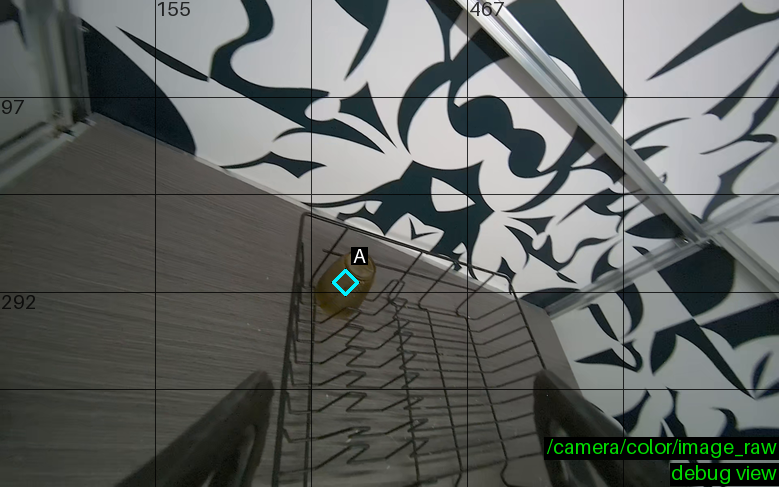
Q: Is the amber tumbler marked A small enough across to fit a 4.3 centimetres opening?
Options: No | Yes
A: No
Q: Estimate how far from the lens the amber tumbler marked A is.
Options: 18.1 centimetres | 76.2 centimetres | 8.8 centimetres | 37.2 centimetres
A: 37.2 centimetres
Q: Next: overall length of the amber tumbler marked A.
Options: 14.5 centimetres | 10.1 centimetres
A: 10.1 centimetres
